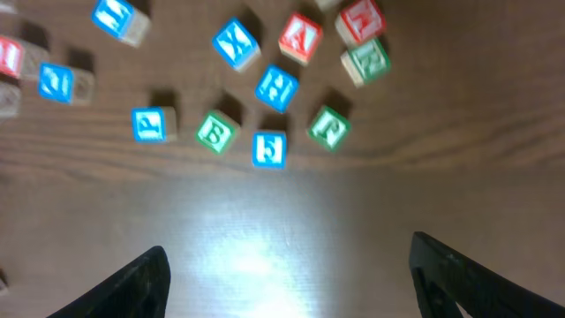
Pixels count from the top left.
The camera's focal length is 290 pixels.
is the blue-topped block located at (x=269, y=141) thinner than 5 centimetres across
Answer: yes
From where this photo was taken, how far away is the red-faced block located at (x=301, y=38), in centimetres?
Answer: 24.6 centimetres
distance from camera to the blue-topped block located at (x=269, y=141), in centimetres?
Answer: 26.3 centimetres
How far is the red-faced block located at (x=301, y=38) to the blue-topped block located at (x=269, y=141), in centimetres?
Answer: 9.4 centimetres
